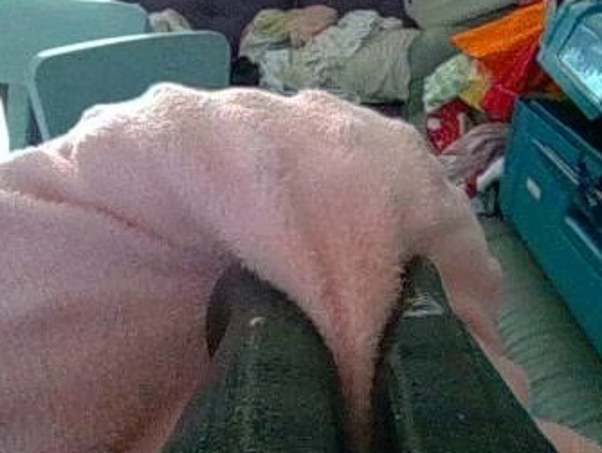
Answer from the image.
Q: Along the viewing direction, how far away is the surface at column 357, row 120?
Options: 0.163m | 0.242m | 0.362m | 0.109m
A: 0.109m
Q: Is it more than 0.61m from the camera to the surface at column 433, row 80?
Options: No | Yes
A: Yes
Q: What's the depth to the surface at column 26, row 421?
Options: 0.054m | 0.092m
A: 0.092m
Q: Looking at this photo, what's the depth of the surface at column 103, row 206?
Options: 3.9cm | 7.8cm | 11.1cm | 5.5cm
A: 11.1cm
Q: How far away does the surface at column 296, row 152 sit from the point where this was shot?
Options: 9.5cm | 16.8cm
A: 9.5cm
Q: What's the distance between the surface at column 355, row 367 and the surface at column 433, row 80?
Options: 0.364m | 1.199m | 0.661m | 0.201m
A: 1.199m
